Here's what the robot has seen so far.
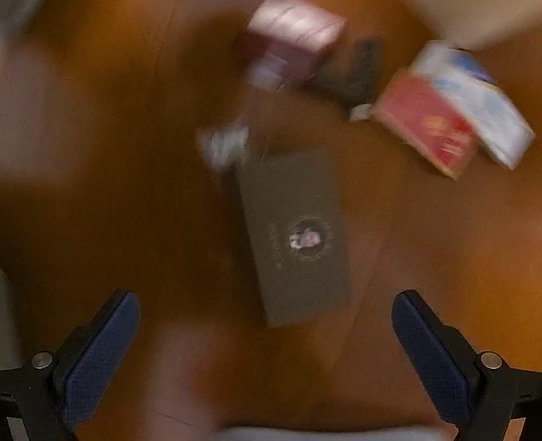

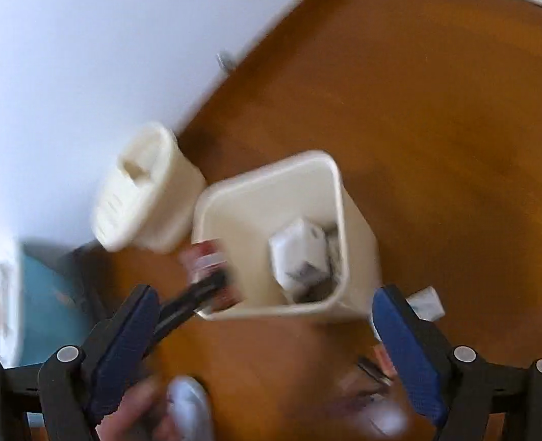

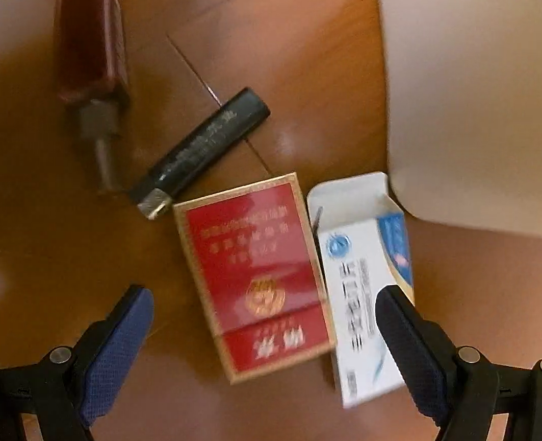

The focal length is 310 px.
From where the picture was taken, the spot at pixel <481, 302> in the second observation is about 43.5 cm away.
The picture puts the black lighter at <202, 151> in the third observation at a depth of 15.4 cm.
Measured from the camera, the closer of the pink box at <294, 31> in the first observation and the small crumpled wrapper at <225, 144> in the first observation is the pink box.
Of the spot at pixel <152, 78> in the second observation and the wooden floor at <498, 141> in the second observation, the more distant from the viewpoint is the spot at pixel <152, 78> in the second observation.
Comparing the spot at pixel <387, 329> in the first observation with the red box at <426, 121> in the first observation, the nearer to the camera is the red box at <426, 121> in the first observation.
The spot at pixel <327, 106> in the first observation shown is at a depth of 25.9 cm.
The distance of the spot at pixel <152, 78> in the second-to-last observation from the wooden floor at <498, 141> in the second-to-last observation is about 97.7 cm.
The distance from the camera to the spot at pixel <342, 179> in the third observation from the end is 26.8 cm.
